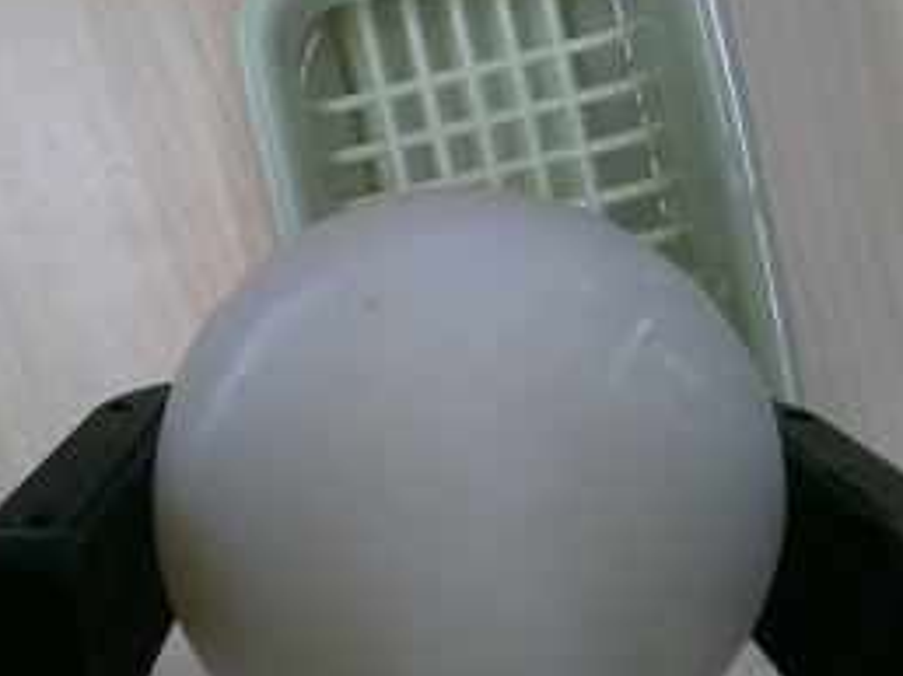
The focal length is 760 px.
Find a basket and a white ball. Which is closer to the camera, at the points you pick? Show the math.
Basket: pixel (488, 75), depth ≈ 14.4 cm
White ball: pixel (470, 481), depth ≈ 7.0 cm
Comparison: 7.0 < 14.4
Closer to the camera: white ball
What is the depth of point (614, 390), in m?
0.07
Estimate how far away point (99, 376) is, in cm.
16.9
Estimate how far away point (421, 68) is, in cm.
14.3
